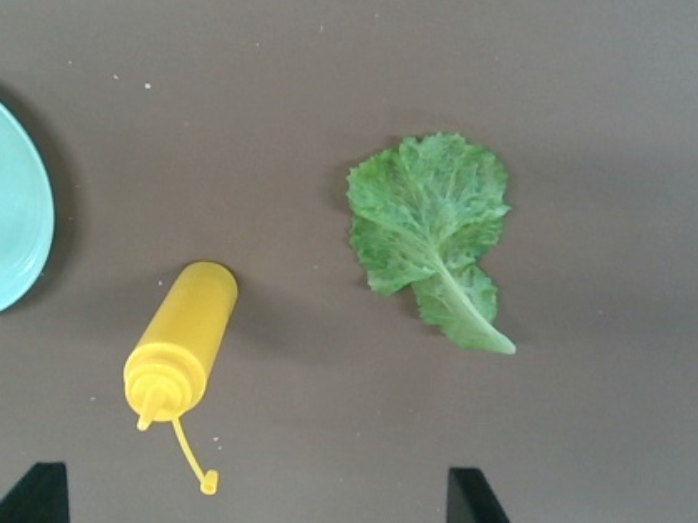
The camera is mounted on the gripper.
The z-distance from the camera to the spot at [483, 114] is 0.45 metres.
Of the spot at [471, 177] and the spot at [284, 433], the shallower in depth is the spot at [471, 177].
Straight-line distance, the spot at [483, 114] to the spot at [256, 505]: 0.38 metres.
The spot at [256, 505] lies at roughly 0.57 metres from the camera.
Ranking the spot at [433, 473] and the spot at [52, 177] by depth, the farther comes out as the spot at [433, 473].
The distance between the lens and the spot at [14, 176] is 0.45 metres.
